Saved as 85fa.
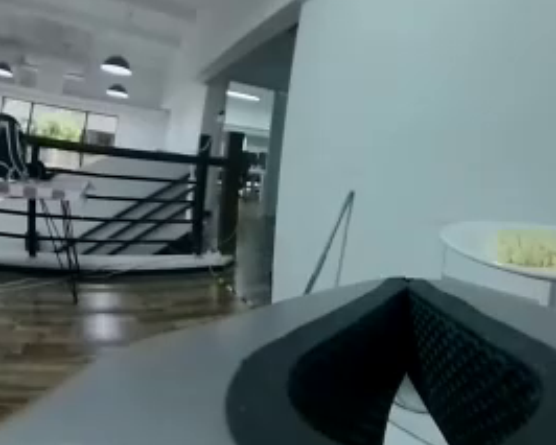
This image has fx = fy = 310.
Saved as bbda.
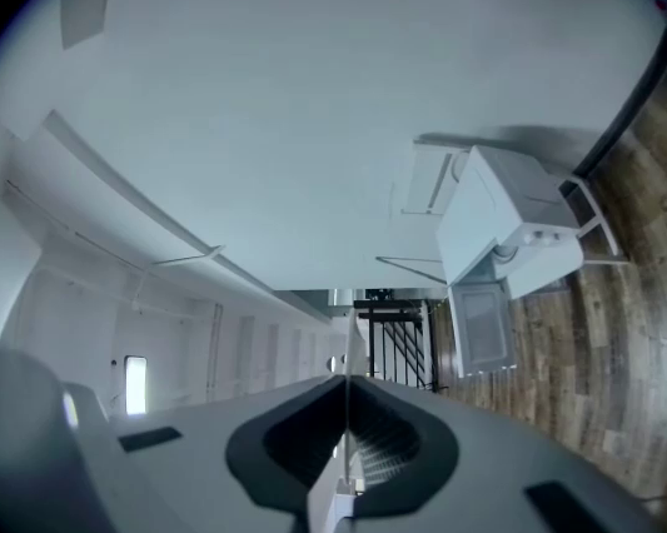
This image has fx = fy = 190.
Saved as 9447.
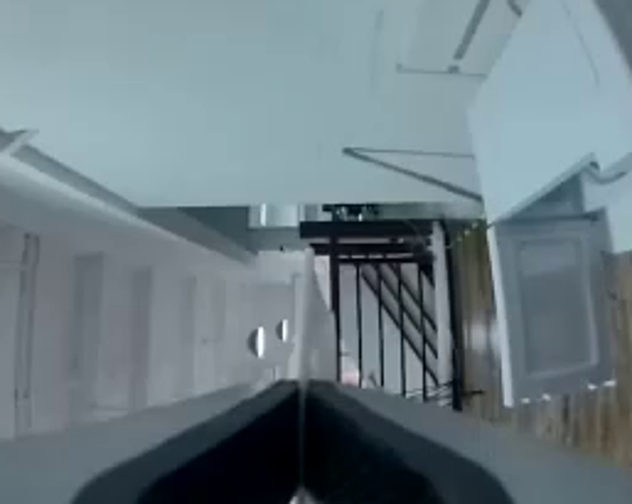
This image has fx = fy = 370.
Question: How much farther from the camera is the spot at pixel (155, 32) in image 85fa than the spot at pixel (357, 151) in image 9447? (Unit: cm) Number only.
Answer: 395

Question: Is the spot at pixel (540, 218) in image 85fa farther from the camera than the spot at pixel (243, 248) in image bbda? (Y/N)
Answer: N.

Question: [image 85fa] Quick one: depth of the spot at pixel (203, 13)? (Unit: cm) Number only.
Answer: 425

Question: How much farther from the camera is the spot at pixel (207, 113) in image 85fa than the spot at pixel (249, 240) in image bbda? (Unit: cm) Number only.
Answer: 347

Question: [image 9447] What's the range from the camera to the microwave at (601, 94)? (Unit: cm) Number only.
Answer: 34

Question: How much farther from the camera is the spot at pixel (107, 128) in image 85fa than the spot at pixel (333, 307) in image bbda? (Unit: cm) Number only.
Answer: 190

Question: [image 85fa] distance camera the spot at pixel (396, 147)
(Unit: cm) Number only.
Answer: 110

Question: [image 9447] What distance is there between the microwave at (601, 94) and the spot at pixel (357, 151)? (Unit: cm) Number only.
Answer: 95

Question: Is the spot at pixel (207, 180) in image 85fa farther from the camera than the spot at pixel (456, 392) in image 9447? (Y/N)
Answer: Y.

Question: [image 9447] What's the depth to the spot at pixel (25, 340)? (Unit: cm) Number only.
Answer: 245

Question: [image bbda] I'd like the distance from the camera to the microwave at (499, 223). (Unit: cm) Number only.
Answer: 35

